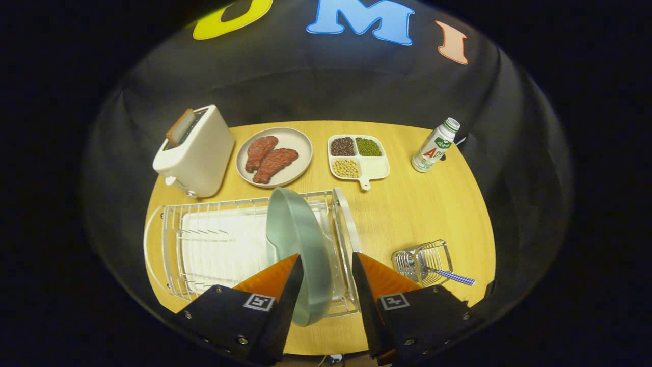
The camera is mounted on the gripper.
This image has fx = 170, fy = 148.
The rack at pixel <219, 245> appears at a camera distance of two hundred eighty-one millimetres.
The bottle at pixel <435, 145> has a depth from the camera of three hundred twenty-nine millimetres.
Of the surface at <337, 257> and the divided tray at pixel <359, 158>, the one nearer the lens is the surface at <337, 257>.
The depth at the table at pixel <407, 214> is three hundred sixty millimetres.
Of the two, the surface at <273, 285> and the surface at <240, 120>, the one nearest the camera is the surface at <273, 285>.
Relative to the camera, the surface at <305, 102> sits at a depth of five hundred four millimetres.
